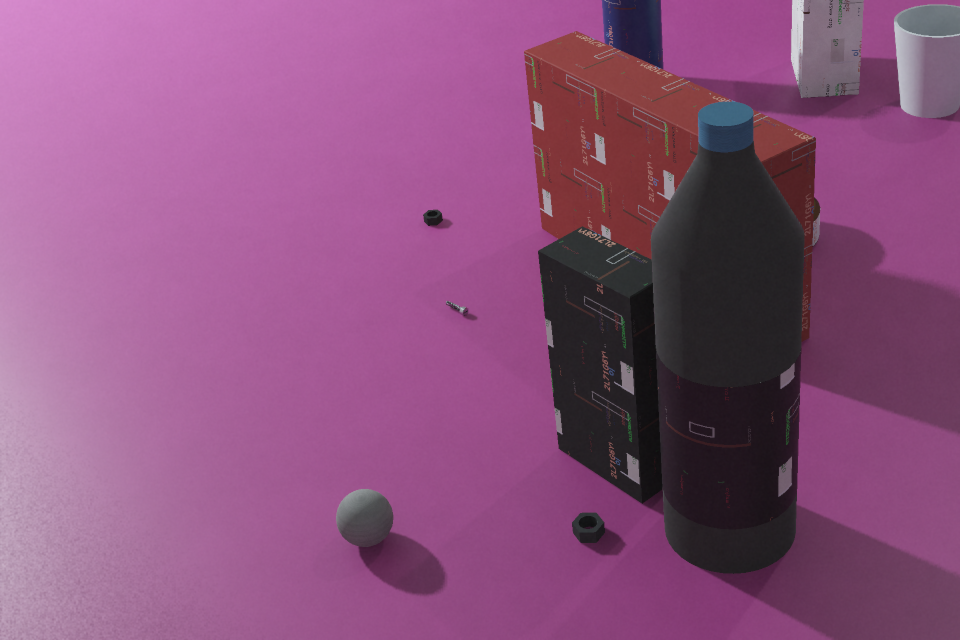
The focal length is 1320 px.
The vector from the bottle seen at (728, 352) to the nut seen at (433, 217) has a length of 0.557 metres.
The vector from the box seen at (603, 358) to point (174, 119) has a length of 0.838 metres.
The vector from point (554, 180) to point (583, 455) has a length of 0.322 metres.
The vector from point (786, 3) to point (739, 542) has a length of 0.961 metres.
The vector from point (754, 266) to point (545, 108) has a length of 0.460 metres.
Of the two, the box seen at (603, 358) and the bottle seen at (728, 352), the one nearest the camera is the bottle.
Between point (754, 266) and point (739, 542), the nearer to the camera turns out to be point (754, 266).
